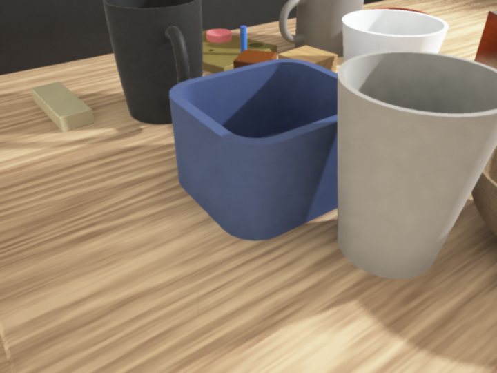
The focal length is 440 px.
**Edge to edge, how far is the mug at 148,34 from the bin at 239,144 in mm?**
around 36 mm

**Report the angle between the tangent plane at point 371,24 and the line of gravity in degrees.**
around 9 degrees

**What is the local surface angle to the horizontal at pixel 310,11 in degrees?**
around 90 degrees

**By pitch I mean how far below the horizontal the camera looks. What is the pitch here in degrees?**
around 35 degrees

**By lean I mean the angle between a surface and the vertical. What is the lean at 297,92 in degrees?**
around 0 degrees

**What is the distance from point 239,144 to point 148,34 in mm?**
around 168 mm

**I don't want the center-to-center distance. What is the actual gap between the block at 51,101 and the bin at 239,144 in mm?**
around 119 mm

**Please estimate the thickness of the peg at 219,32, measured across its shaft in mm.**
around 33 mm

